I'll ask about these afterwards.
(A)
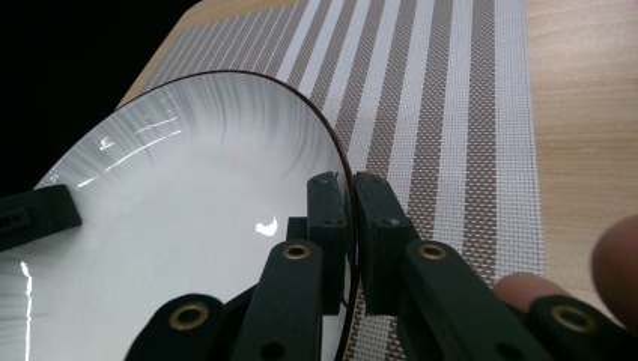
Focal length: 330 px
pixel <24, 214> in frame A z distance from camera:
14.9cm.
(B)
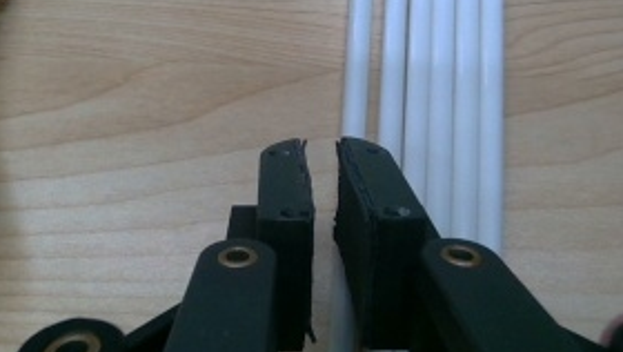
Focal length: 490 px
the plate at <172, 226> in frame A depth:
17.8cm.
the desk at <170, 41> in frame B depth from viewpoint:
15.1cm.
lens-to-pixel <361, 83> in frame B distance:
13.9cm.
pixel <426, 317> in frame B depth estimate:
7.3cm.
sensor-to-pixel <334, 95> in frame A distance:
19.6cm.
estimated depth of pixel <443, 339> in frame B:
6.4cm.
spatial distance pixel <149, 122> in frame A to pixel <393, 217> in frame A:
16.1cm.
